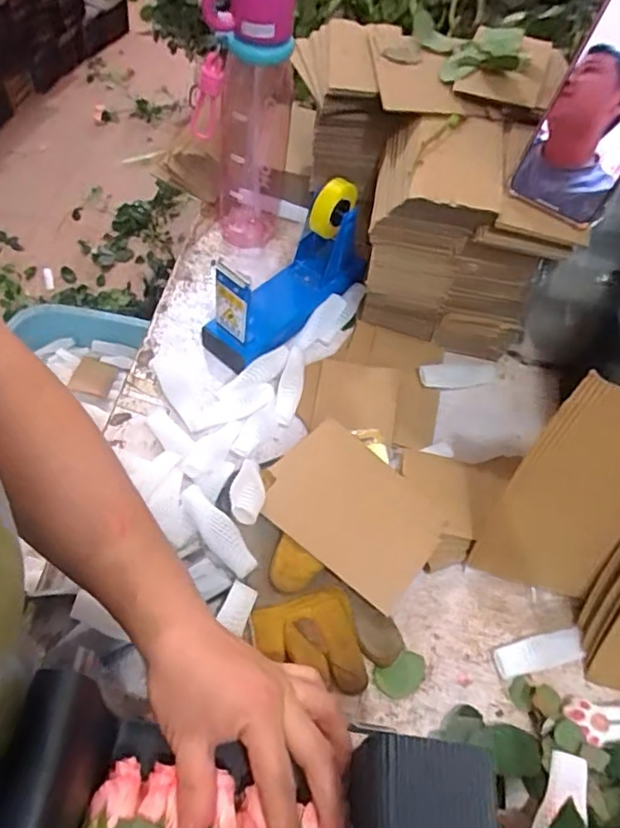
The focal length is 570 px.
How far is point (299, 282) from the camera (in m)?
0.538
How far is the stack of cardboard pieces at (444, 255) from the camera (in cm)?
58.7
